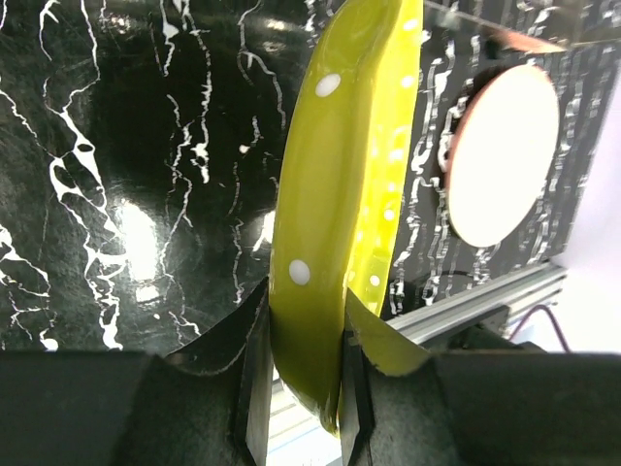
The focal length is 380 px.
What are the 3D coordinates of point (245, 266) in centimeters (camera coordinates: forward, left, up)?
(29.6, 5.2, -2.3)

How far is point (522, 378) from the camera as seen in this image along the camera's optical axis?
33mm

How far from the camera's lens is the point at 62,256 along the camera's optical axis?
0.22 meters

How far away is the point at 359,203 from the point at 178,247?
0.635 ft

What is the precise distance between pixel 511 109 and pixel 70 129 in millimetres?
431

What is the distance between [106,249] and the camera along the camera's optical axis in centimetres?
23.3

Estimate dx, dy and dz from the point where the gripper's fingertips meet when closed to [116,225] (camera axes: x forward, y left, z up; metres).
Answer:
(0.083, 0.118, 0.026)

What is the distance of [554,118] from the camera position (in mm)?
480

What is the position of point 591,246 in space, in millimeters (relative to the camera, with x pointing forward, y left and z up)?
(660, -493, -17)

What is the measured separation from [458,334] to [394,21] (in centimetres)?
49.1

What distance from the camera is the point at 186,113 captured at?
9.25 inches

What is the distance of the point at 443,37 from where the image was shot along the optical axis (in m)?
0.34

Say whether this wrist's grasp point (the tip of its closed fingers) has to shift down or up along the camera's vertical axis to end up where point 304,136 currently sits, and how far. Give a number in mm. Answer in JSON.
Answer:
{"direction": "up", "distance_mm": 46}

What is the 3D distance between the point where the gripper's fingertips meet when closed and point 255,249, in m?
0.15

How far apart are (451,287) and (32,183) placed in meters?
0.45

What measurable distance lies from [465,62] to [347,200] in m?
0.35

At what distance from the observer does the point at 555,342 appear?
0.76 m

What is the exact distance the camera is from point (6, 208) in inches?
7.79

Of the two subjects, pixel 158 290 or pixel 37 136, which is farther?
pixel 158 290

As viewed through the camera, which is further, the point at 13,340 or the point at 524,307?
the point at 524,307

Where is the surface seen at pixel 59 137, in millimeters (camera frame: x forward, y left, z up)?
(201, 136, 53)

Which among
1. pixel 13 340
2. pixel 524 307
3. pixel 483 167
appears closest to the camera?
pixel 13 340

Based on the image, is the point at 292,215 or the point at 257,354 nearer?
the point at 257,354

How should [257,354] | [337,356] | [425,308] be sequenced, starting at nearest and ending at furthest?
[257,354], [337,356], [425,308]

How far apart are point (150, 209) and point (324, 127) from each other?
178 millimetres

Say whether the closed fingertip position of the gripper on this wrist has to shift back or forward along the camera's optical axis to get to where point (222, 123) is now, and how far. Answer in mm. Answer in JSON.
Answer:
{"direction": "forward", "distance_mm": 101}

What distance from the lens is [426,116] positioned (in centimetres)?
36.0
